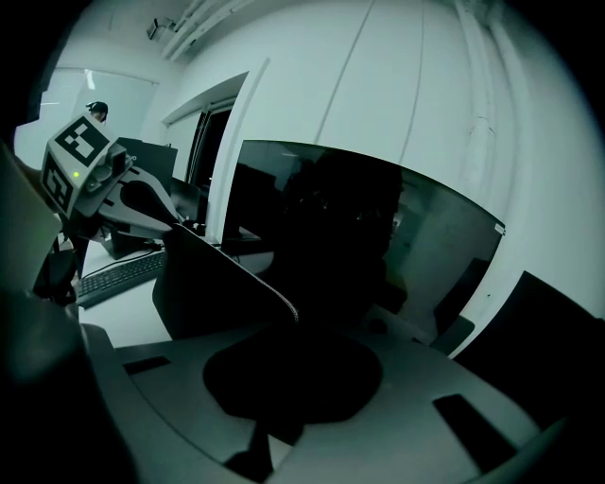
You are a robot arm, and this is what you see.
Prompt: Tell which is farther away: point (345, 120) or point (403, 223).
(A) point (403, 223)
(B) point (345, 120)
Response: (B) point (345, 120)

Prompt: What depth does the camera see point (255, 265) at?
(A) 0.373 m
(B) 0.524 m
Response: (A) 0.373 m

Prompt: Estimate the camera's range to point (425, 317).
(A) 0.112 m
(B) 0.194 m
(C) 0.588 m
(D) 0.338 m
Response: (B) 0.194 m

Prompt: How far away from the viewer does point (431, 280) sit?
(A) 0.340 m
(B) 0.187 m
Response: (B) 0.187 m

